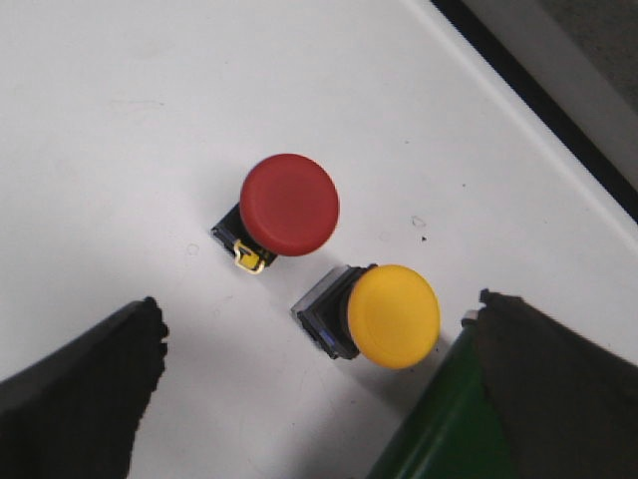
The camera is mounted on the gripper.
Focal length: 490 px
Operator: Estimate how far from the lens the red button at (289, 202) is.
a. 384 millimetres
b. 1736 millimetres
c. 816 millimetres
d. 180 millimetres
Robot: d. 180 millimetres
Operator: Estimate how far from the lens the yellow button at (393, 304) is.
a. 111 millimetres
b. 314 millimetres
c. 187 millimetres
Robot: c. 187 millimetres
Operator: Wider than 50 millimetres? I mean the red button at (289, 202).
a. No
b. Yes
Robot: a. No
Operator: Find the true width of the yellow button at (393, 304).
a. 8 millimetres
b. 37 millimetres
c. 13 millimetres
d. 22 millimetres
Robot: b. 37 millimetres
